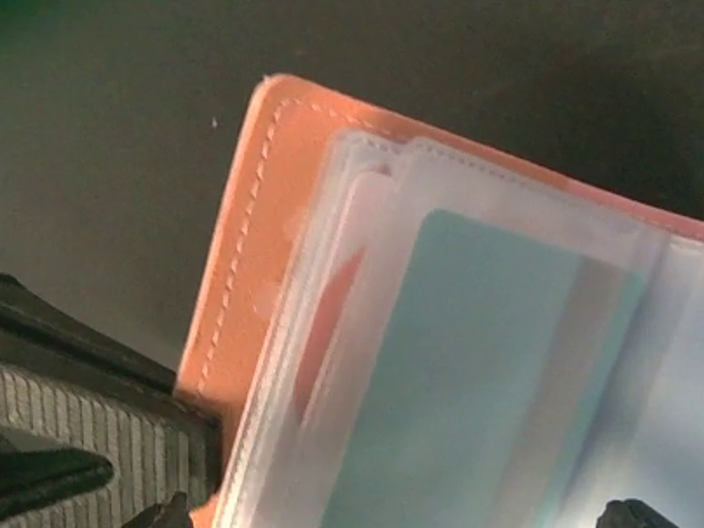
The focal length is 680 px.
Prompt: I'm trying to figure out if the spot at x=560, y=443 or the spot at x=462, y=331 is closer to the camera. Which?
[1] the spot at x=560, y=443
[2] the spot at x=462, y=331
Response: [2] the spot at x=462, y=331

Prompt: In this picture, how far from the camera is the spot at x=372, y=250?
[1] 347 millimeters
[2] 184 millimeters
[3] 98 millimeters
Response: [3] 98 millimeters

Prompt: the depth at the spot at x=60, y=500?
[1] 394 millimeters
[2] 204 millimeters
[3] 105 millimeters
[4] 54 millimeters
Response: [3] 105 millimeters

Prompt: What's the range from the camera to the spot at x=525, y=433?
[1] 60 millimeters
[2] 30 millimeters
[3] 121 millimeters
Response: [3] 121 millimeters

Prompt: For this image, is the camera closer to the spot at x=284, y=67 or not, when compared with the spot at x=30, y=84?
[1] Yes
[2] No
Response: [1] Yes

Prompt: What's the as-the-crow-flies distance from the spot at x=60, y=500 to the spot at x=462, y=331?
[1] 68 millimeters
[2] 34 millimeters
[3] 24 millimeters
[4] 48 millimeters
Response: [1] 68 millimeters

